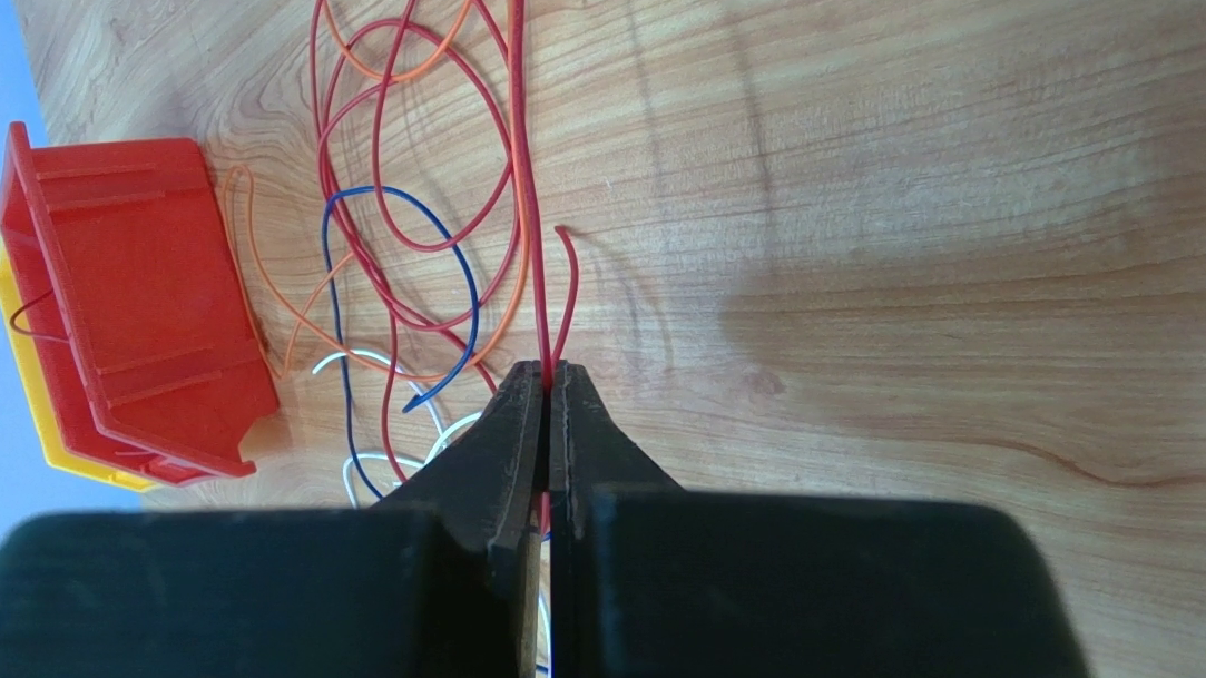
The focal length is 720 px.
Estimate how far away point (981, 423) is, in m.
0.122
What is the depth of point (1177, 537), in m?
0.105
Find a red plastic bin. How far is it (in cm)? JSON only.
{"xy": [106, 208], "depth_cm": 32.5}
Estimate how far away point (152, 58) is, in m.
0.394
